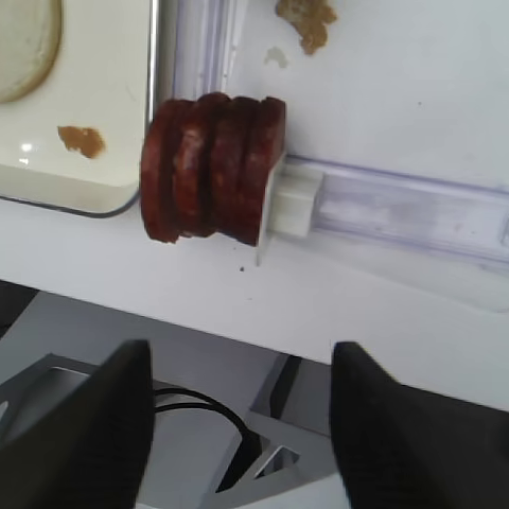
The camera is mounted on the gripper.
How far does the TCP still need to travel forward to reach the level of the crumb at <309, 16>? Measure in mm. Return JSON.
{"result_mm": 142}

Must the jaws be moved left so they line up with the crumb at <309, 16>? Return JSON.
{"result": false}

